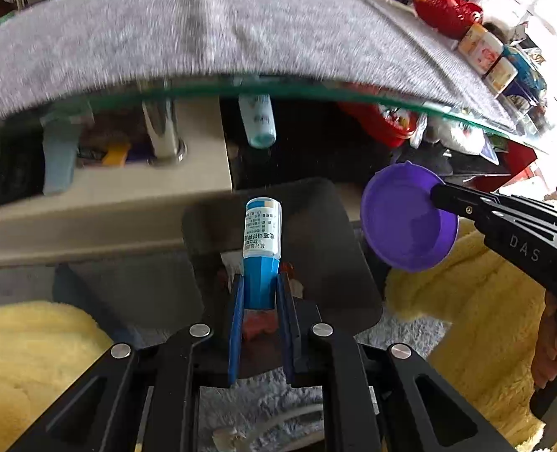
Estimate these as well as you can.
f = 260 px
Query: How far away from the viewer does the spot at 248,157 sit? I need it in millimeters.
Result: 326 mm
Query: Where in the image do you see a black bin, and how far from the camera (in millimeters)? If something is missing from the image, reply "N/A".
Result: 328,248, 288 mm
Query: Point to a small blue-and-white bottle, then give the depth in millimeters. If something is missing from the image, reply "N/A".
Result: 261,248, 122 mm
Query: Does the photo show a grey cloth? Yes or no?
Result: yes
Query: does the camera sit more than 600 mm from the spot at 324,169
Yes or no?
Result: no
